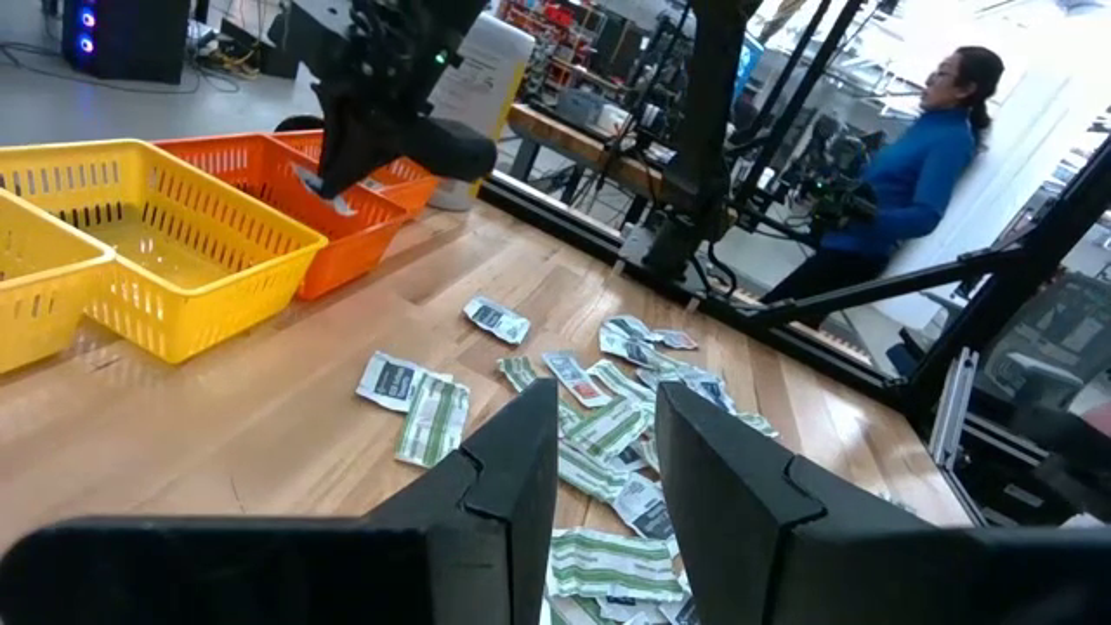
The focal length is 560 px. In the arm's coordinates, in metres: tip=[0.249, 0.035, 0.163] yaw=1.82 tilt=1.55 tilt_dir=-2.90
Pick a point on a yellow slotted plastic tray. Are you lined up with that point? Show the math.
Yellow slotted plastic tray: at (214, 254)
Where the gripper would land if it went straight down: below the image
Error right in the image ≈ -0.208 m
Error up in the image ≈ 0.273 m
Image right, in the arm's axes = (cos(yaw), sin(yaw)) = (cos(1.82), sin(1.82)) = (-0.247, 0.969)
Image up, in the arm's axes = (-sin(yaw), cos(yaw)) = (-0.969, -0.247)
Move = error right * image right + error up * image up = -0.208 * (-0.247, 0.969) + 0.273 * (-0.969, -0.247) = (-0.213, -0.269) m
Target = tip + move = (0.249, 0.035) + (-0.213, -0.269) = (0.036, -0.234) m
Distance to move = sqrt((-0.213)^2 + (-0.269)^2) = 0.343 m
Lined up (within 0.02 m)? 0.343 >= 0.02, so no
